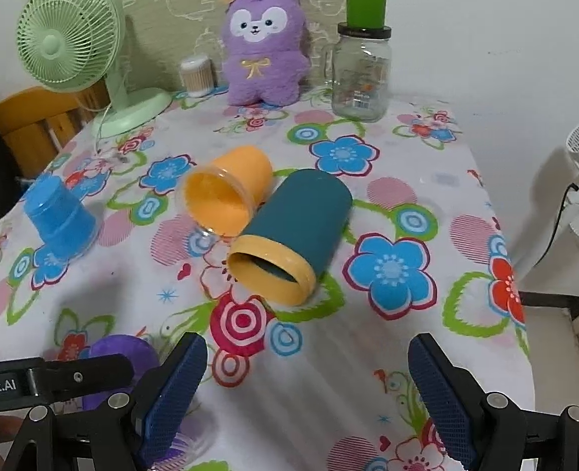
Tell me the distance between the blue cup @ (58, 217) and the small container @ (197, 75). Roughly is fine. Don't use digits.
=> thirty-eight centimetres
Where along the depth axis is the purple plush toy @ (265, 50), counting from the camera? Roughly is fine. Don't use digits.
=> forty centimetres
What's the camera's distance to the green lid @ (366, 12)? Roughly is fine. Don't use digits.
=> thirty centimetres
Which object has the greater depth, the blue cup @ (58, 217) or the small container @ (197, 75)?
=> the small container
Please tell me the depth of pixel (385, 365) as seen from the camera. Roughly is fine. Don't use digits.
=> nineteen centimetres
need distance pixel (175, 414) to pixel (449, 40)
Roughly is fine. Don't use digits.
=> sixty centimetres
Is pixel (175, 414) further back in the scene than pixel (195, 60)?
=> nope
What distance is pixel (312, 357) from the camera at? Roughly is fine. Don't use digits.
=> twenty centimetres
